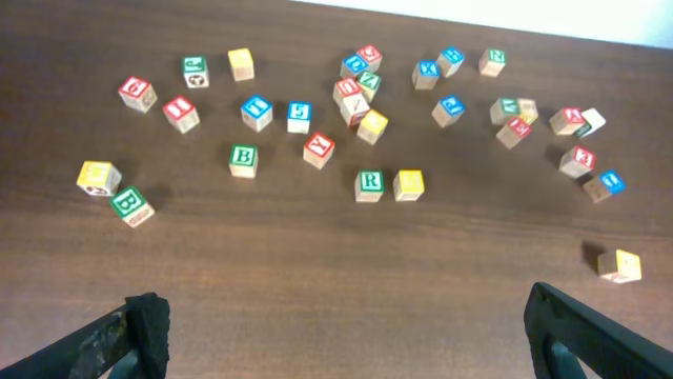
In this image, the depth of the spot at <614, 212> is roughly 0.502 m.
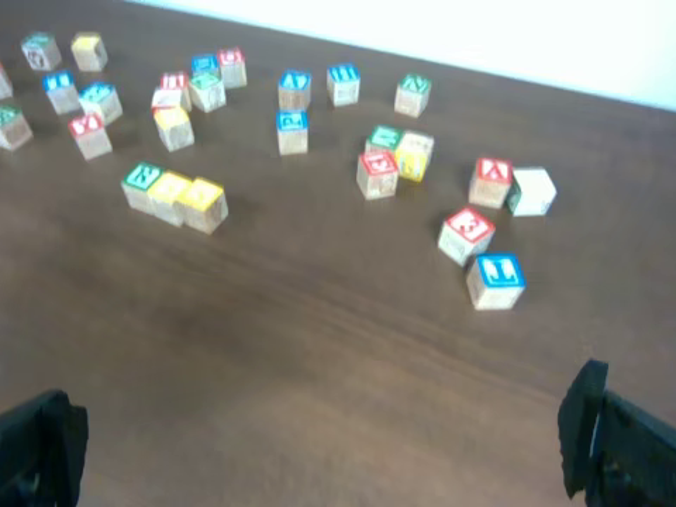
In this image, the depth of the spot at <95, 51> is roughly 0.554 m.
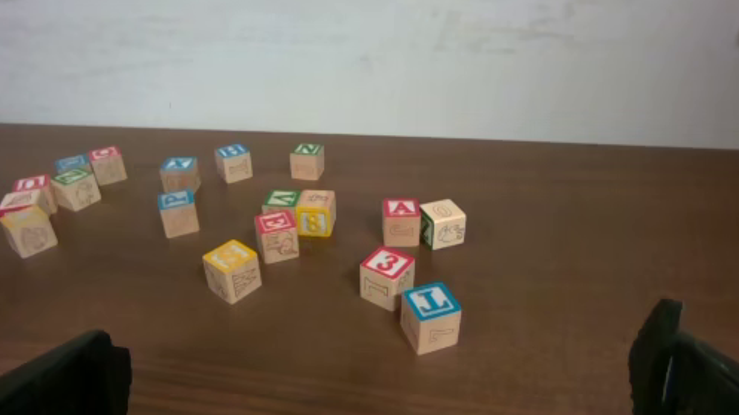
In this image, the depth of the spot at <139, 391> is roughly 0.295 m.
